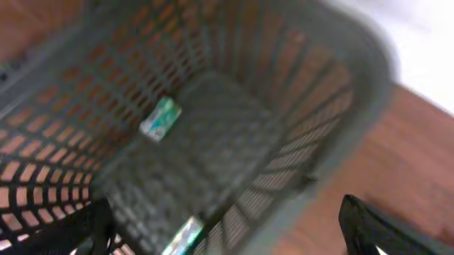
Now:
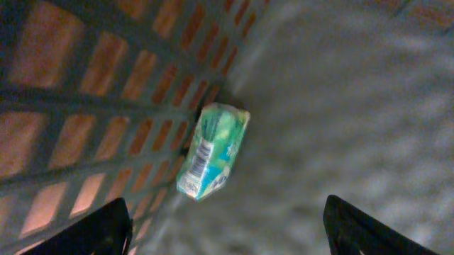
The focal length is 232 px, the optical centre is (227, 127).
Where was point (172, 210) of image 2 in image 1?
[128, 151]
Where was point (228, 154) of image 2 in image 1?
[167, 120]
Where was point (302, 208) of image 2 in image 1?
[193, 159]
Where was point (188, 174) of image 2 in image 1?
[147, 122]
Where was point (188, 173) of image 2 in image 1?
[147, 122]
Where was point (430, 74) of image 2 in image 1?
[255, 114]
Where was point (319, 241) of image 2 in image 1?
[197, 176]
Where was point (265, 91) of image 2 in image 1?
[192, 104]
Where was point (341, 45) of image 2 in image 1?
[226, 95]
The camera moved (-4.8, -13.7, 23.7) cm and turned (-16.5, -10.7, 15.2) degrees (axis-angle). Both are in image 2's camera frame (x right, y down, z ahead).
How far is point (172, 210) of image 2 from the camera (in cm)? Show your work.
In image 1: (128, 151)
Lens distortion: small
Without the rotation = (128, 151) rotated by (16.5, 10.7, -15.2) degrees = (176, 103)
Disparity in y = 103 - 210 = -107 px
Pixels from centre = 103 - 127 = -24 px
Depth = (focal length * move down - pixels from centre * move ahead) / disparity = (232 * (-13.7) - (-24) * 23.7) / (-107) = (-3178.4 - (-568.8)) / (-107) = -2609.6 / (-107) = 24.4 cm
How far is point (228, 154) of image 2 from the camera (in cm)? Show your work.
In image 1: (167, 120)
Lens distortion: small
Without the rotation = (167, 120) rotated by (16.5, 10.7, -15.2) degrees = (201, 63)
Disparity in y = 63 - 154 = -91 px
Pixels from centre = 63 - 127 = -64 px
Depth = (focal length * move down - pixels from centre * move ahead) / disparity = (232 * (-13.7) - (-64) * 23.7) / (-91) = (-3178.4 - (-1516.8)) / (-91) = -1661.6 / (-91) = 18.3 cm
